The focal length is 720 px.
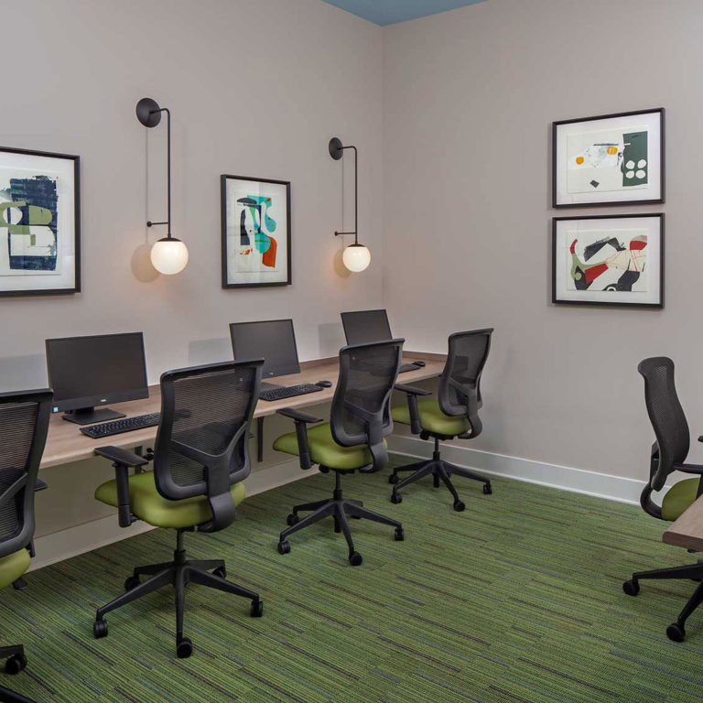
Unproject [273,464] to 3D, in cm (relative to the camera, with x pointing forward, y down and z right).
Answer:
(351, 55, -38)

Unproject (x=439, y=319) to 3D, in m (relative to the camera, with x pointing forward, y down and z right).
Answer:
(3.92, -0.17, 0.48)

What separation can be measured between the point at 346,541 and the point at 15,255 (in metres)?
1.59

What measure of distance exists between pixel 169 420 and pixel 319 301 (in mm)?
1810

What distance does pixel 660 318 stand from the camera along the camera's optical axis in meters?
3.18

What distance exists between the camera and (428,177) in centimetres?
389

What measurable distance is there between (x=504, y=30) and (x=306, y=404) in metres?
2.11

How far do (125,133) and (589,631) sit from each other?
2390 millimetres

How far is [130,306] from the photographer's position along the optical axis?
2.86 m

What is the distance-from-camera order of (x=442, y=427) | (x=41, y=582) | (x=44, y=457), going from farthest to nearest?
(x=442, y=427), (x=41, y=582), (x=44, y=457)

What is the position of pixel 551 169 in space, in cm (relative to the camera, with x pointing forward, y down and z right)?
(344, -86, 95)

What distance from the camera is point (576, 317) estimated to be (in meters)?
3.43

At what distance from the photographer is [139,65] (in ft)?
9.25

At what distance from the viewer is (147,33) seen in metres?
2.84

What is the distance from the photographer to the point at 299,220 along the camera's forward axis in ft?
11.7

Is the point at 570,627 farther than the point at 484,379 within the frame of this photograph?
No

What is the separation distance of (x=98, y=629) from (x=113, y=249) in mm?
1393

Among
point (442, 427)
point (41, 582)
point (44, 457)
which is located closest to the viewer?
point (44, 457)

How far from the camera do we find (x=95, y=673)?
1.94 m

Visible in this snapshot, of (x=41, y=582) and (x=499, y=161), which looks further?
(x=499, y=161)

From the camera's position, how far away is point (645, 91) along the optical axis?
3148 mm

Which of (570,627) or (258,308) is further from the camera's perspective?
(258,308)

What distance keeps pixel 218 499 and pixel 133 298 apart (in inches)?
43.1
